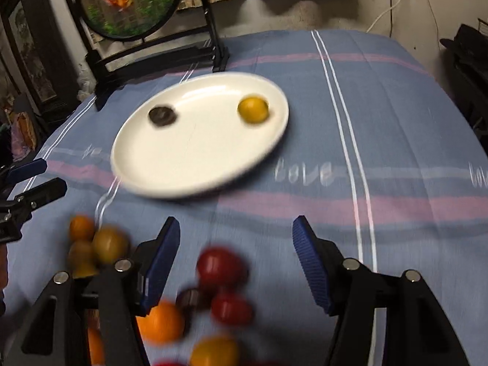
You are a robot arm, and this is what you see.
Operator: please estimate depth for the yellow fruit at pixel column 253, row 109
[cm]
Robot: around 28.3 cm
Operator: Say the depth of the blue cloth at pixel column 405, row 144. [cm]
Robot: around 21.7 cm
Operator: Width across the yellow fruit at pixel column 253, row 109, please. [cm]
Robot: around 4.2 cm
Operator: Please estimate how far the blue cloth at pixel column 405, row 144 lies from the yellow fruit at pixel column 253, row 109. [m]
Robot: around 0.200 m
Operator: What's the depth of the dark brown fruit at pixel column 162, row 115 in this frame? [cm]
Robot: around 33.8 cm
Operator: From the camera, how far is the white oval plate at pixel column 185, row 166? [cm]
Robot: around 28.0 cm
